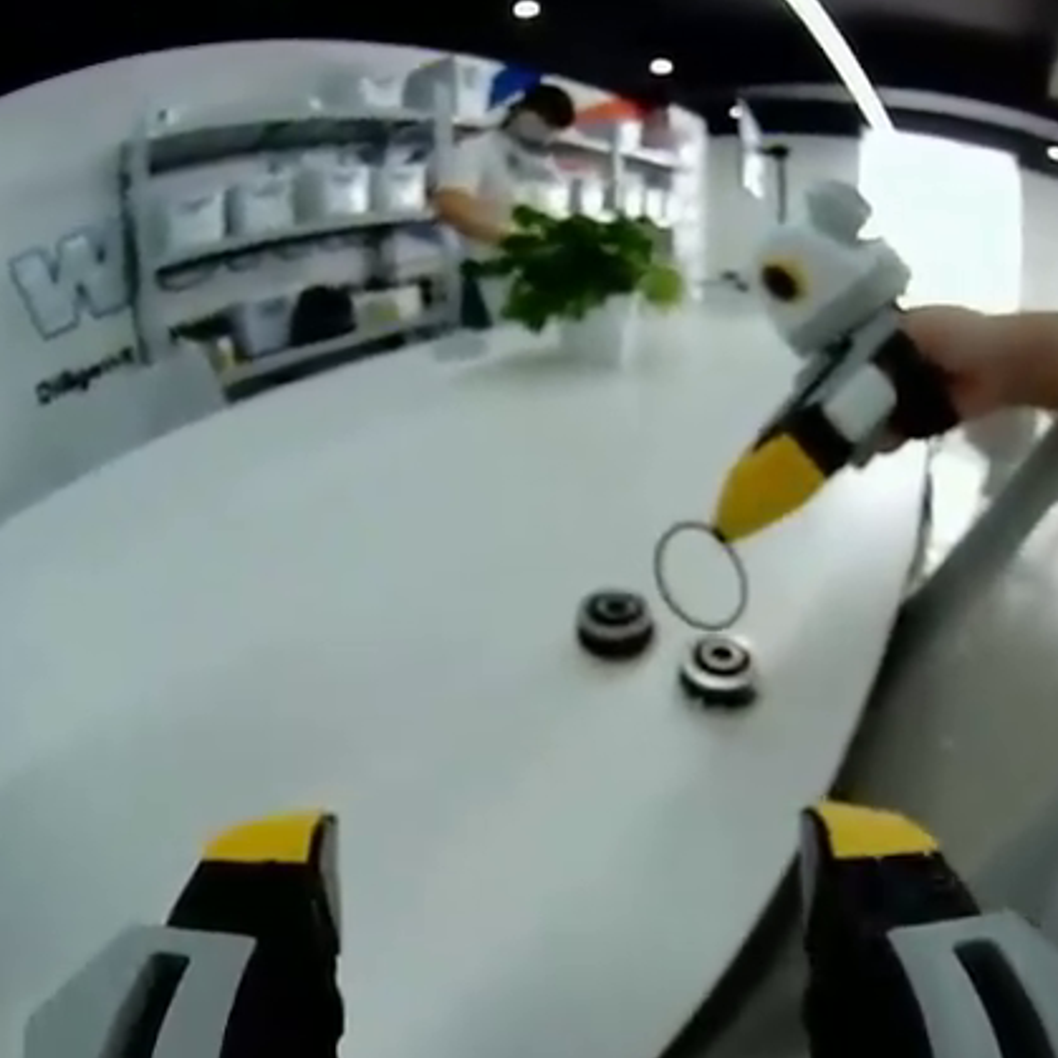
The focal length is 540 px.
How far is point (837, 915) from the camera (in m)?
0.066
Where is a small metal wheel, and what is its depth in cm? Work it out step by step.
Location: (617, 617)
Edge pixels: (576, 624), (652, 624)
Apparent size = 652 - 576 = 76 px
Real size ≈ 4.1 cm
Depth = focal length · real size / apparent size = 540 · 4.1 / 76 = 29.1 cm
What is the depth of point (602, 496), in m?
0.457
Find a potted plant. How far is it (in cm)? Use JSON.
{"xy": [576, 273], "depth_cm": 78.9}
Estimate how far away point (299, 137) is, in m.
1.642
